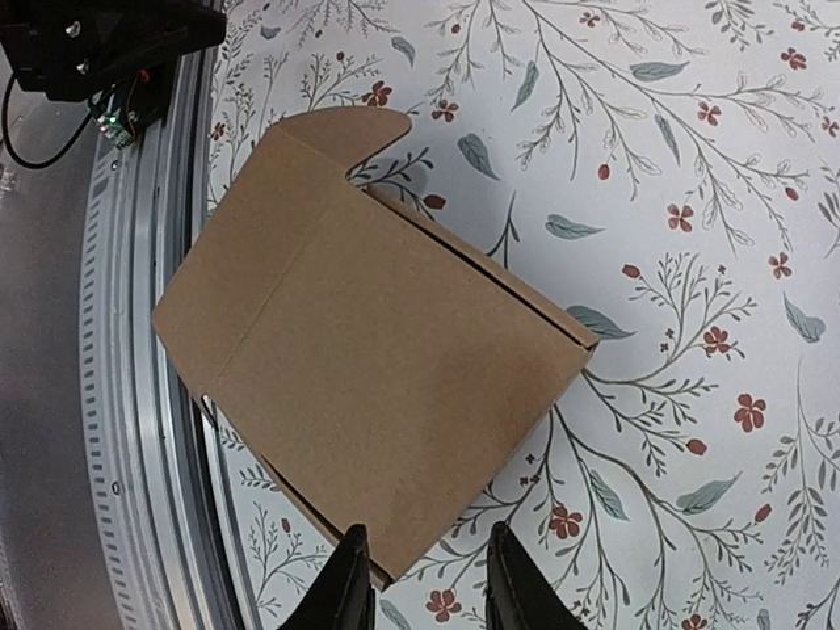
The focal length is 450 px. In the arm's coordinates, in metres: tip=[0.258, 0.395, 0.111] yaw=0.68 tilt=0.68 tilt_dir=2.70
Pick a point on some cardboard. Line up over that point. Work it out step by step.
Cardboard: at (377, 360)
Spot straight below the gripper: (470, 499)
Offset right in the picture ≈ -0.031 m
Offset up in the picture ≈ 0.046 m
Picture right, in the arm's axes = (cos(yaw), sin(yaw)) = (cos(0.68), sin(0.68)) = (0.778, 0.629)
Picture up, in the arm's axes = (-sin(yaw), cos(yaw)) = (-0.629, 0.778)
Move = offset right × picture right + offset up × picture up = -0.031 × (0.778, 0.629) + 0.046 × (-0.629, 0.778) = (-0.053, 0.016) m
Target = tip + move = (0.258, 0.395) + (-0.053, 0.016) = (0.205, 0.411) m
Distance to move = √((-0.053)² + 0.016²) = 0.055 m
Lined up before the move (within 0.02 m)? 0.055 ≥ 0.02, so no
